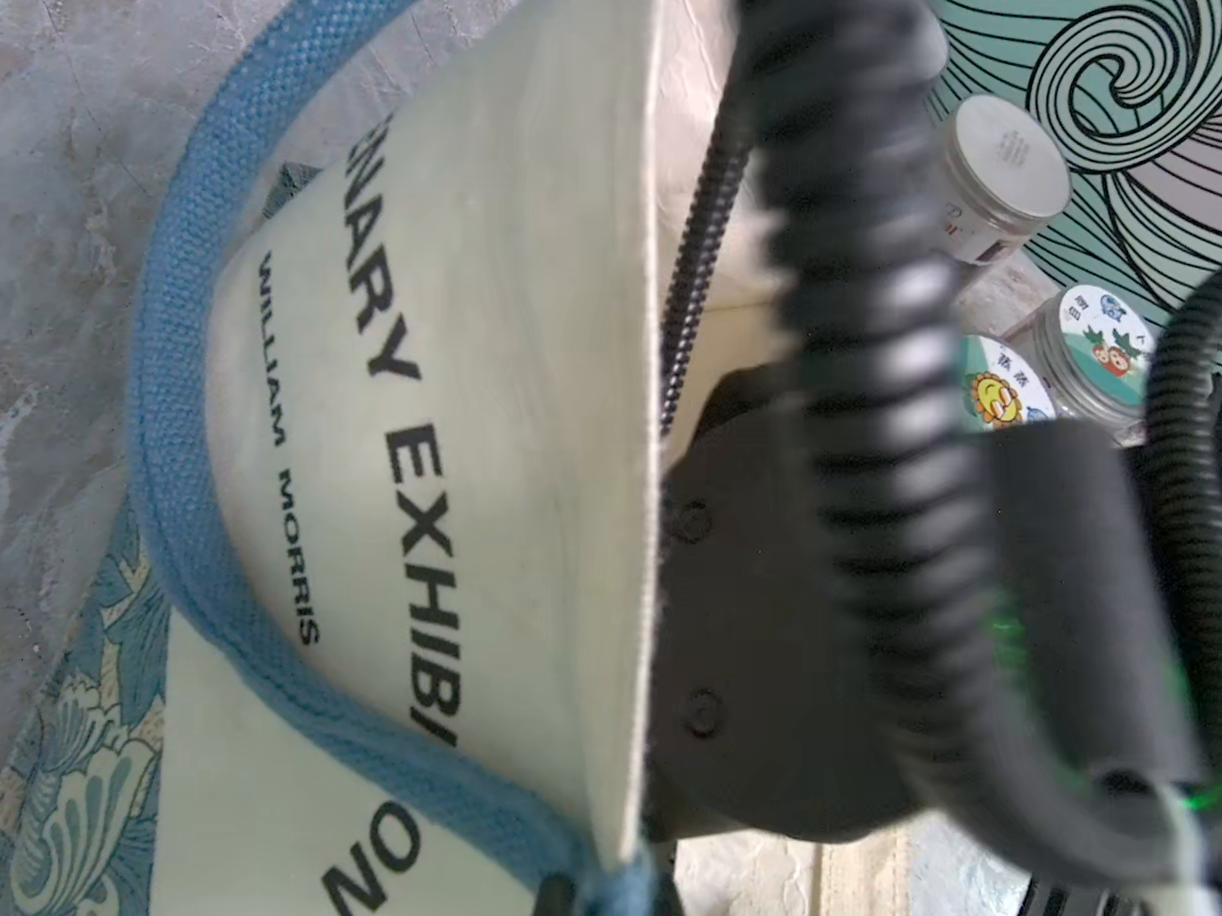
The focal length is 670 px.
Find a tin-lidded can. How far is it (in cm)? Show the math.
Pixel: (999, 173)
Endpoints: (942, 126), (1032, 236)
Size in pixels = √((1032 - 942)² + (236 - 126)²) = 142 px
True size ≈ 8.0 cm
Depth = focal length × true size / size in pixels = 670 × 8.0 / 142 = 37.7 cm
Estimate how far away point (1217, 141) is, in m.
0.48
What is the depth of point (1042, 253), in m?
0.59
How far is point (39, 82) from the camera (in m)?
0.33
